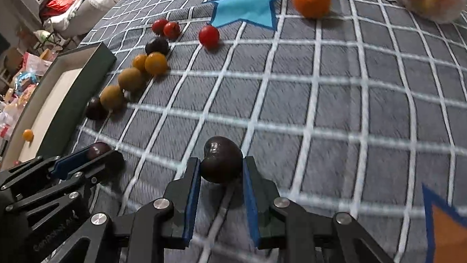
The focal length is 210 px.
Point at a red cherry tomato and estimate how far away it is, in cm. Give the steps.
Location: (208, 36)
Endpoints: (209, 24), (209, 48)
Apparent size = 48 - 24 = 24 px
Actual size: about 2.4 cm
Distance from the camera = focal length * actual size / apparent size = 210 * 2.4 / 24 = 21.0 cm
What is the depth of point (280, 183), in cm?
11.5
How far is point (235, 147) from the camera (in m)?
0.12
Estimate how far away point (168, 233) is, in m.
0.06
